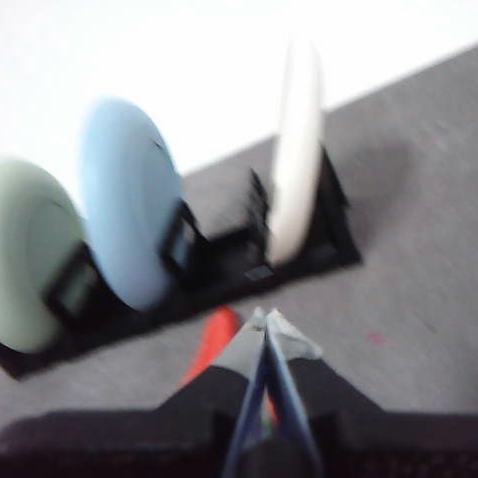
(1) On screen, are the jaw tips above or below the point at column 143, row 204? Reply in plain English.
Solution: In the picture, the jaw tips are below the point at column 143, row 204.
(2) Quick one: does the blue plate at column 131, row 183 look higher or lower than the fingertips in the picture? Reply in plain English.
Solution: The blue plate at column 131, row 183 is higher in the picture.
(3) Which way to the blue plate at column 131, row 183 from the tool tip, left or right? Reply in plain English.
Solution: With respect to the fingers, the blue plate at column 131, row 183 is located on the left.
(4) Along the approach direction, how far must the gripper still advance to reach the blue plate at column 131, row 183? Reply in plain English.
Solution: Along the tool axis, the blue plate at column 131, row 183 sits beyond the tool tip by 24.5 centimetres.
